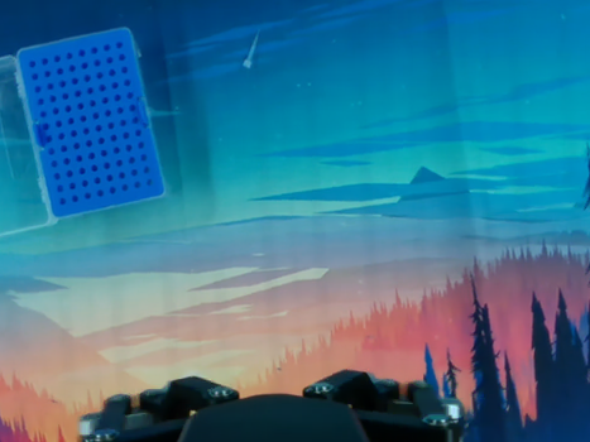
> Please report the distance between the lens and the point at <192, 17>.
Approximately 0.445 m.
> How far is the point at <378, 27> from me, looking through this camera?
Depth: 0.452 m.
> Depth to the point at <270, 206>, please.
Its depth is about 0.447 m.
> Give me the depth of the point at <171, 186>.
That's 0.442 m.
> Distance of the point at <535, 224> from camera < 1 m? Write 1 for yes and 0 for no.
1
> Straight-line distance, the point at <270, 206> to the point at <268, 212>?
They're about 0.005 m apart.
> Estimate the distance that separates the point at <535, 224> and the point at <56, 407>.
They're about 0.401 m apart.
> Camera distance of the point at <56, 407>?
It's about 0.437 m away.
